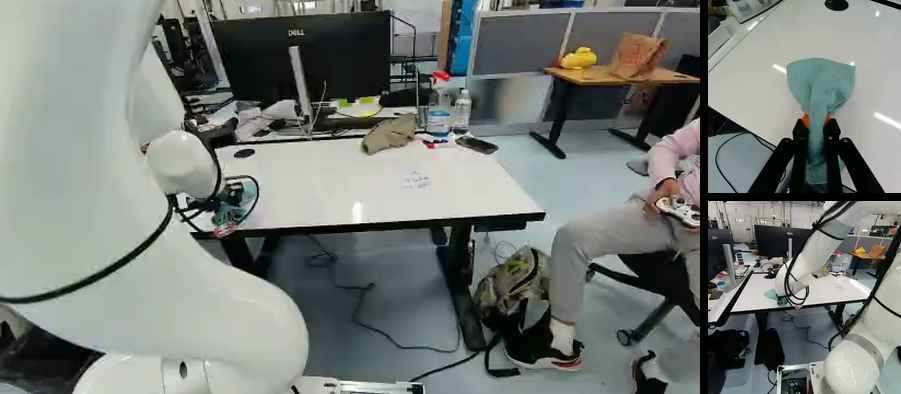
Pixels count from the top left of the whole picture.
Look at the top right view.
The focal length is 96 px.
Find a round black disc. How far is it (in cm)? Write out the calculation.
Position in the image: (837, 4)
Edges: (825, 5), (848, 5)
Size in pixels = 848 − 825 = 23 px
Physical size ≈ 8.7 cm
Depth = focal length × physical size ÷ size in pixels = 96 × 8.7 ÷ 23 = 36.3 cm
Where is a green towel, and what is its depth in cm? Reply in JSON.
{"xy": [821, 83], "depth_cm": 17.0}
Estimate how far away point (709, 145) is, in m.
0.868
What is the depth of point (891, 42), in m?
0.284
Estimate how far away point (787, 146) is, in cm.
11.9
